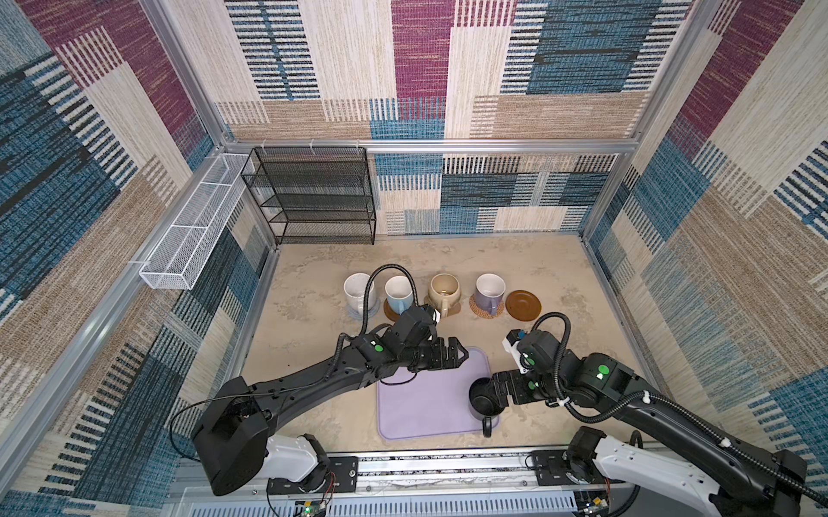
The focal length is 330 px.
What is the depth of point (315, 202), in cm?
113.6
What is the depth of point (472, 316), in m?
1.01
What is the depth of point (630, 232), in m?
1.02
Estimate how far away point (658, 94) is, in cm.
84.9
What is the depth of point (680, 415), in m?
0.46
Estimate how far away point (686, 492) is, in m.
0.50
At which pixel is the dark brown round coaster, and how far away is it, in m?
(525, 306), 1.029 m
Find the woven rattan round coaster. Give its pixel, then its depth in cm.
(481, 313), 101.2 cm
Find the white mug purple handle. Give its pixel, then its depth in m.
(490, 288), 1.015 m
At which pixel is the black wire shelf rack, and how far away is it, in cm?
(305, 195), 111.5 cm
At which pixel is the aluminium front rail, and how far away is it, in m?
(478, 477), 0.749 m
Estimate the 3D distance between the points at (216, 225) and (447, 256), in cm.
70.5
